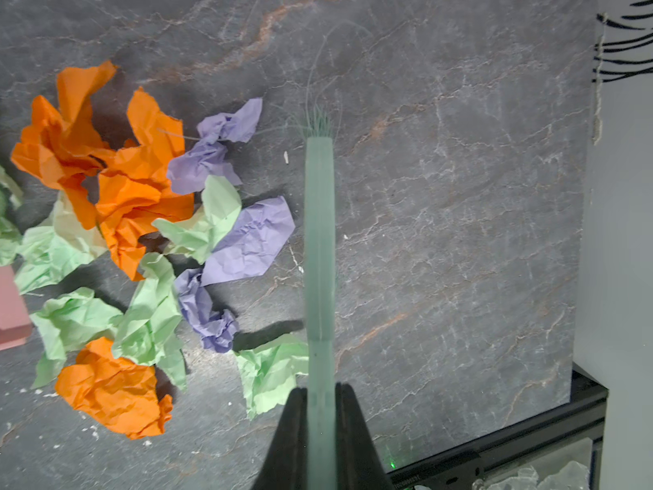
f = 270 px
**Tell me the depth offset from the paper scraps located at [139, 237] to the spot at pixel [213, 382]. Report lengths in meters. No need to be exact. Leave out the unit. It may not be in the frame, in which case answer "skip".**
0.03

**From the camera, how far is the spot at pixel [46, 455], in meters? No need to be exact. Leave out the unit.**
0.21

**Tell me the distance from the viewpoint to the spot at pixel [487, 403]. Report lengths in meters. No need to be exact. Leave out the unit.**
0.33

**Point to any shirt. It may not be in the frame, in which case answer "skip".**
skip

